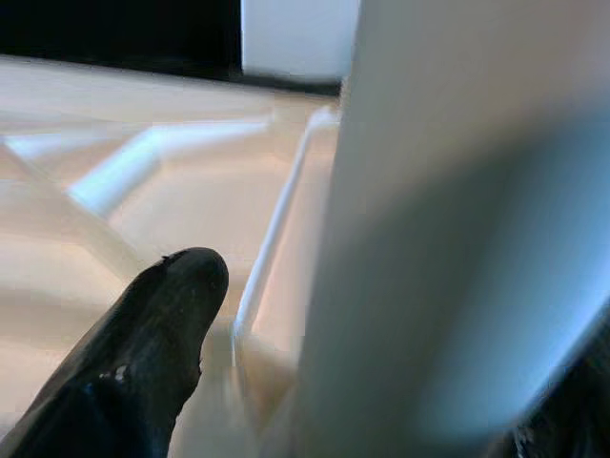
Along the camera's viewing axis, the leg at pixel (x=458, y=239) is 0.055 metres out.
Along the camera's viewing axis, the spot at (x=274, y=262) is 0.176 metres out.
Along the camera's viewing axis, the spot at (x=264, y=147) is 0.304 metres out.
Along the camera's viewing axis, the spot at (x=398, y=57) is 0.050 metres out.
